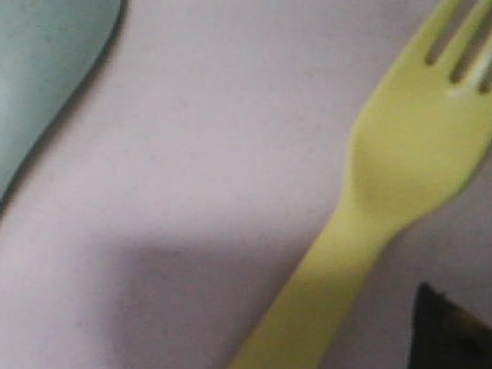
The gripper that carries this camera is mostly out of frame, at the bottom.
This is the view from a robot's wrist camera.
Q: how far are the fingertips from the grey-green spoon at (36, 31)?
Estimated at 8.8 cm.
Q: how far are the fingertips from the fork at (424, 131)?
Estimated at 7.1 cm.
